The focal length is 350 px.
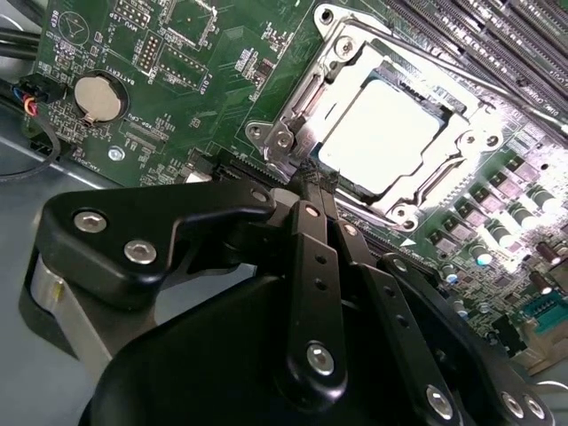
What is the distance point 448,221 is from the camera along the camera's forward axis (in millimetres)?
185

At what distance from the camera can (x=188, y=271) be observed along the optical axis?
3.90 inches

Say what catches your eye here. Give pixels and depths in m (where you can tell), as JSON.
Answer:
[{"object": "round silver coin battery", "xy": [95, 96], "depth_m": 0.151}, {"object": "green circuit board", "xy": [133, 53], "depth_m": 0.147}, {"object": "cpu cover", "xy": [292, 116], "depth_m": 0.153}, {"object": "thin wire lever", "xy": [451, 67]}]

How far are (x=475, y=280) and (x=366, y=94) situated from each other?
5.32 inches

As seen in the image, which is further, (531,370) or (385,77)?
(531,370)

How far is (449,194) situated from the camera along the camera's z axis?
6.93 inches

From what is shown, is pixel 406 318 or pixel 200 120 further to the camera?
pixel 200 120

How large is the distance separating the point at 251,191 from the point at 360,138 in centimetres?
6.5

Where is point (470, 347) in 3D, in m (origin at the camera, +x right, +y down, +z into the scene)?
(0.048, 0.035, 0.089)

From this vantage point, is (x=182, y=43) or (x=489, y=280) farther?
(x=489, y=280)

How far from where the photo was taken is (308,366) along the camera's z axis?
0.060 m

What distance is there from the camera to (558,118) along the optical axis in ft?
0.502

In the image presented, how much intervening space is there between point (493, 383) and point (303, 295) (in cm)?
4.9

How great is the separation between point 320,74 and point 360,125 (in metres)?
0.027

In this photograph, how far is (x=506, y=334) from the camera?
21.4 cm

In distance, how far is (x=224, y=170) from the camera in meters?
0.162

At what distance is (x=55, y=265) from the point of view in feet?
0.229

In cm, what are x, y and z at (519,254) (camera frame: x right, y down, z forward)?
(13.3, 2.4, 19.5)
